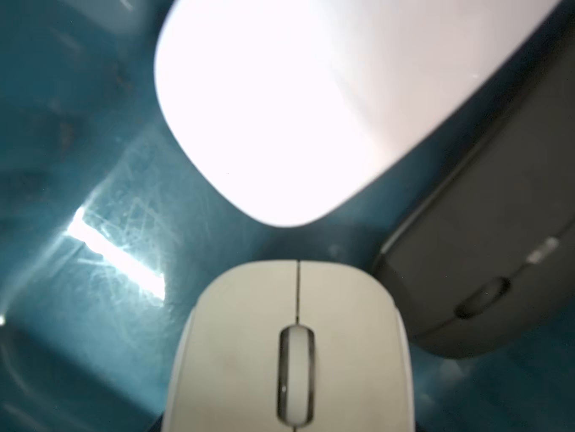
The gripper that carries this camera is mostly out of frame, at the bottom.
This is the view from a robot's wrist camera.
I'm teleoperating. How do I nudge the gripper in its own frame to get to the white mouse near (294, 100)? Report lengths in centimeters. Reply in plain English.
Approximately 0.0 centimetres right, 8.7 centimetres up and 1.1 centimetres forward.
